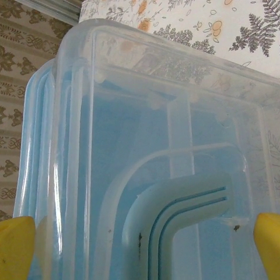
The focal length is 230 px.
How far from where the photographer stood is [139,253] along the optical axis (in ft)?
0.248

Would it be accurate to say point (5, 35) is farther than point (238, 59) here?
Yes

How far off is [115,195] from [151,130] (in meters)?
0.030

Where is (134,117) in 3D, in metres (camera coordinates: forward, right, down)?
(0.091, -0.002, -0.009)

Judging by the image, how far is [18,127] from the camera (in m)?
0.626

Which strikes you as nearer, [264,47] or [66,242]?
[66,242]

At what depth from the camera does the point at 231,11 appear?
0.217 meters

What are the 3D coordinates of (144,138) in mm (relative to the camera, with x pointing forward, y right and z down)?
(92, 2, -1)

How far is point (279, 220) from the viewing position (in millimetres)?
81

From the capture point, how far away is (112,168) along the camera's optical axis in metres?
0.084

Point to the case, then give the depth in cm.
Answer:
(131, 117), 9.1 cm

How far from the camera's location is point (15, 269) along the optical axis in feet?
0.260

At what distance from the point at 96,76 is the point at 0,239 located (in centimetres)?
6.3

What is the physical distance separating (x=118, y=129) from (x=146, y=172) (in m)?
0.020

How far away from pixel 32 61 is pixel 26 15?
120mm

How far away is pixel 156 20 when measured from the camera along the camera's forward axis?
1.034ft

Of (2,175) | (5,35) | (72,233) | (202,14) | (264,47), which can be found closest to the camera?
(72,233)

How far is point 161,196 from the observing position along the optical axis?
81 mm
